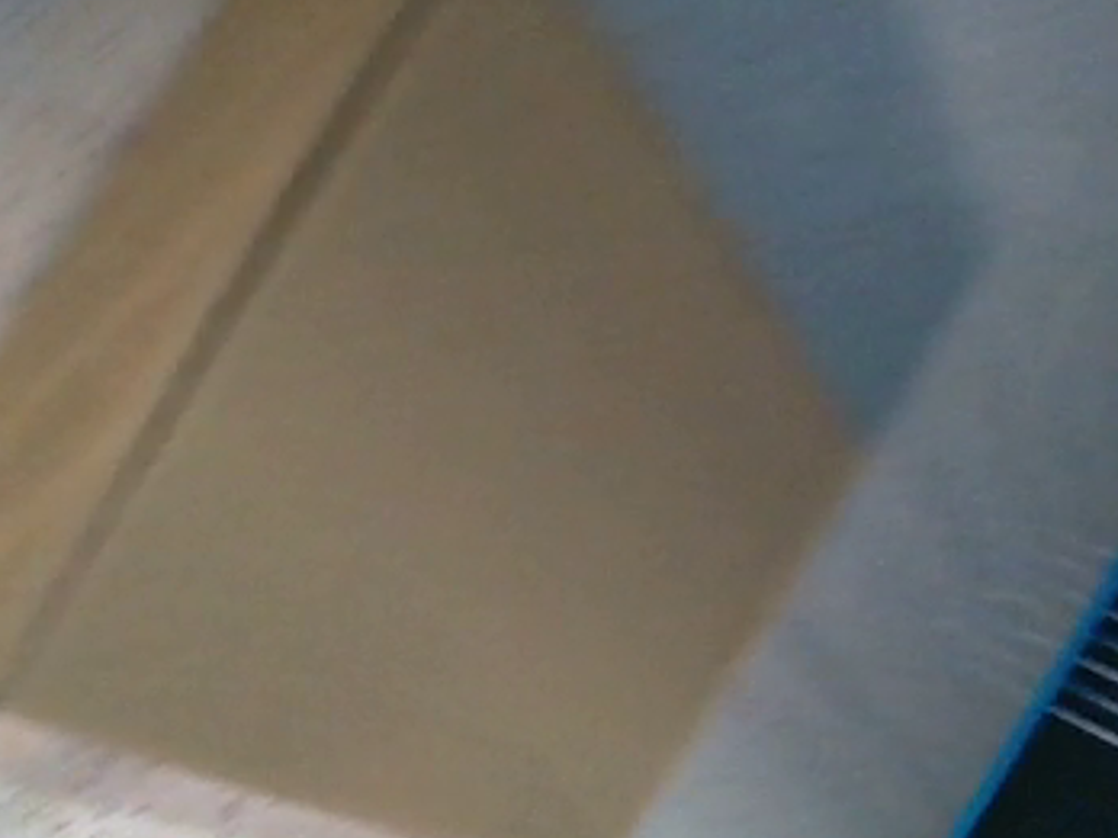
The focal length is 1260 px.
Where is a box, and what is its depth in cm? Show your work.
Location: (383, 480)
Endpoints: (196, 769), (631, 94)
Size in pixels = √((631 − 196)² + (769 − 94)²) = 803 px
Real size ≈ 13.6 cm
Distance = focal length × real size / size in pixels = 1260 × 13.6 / 803 = 21.3 cm
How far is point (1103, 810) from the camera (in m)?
0.766
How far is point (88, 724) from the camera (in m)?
0.187
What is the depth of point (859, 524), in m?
0.462
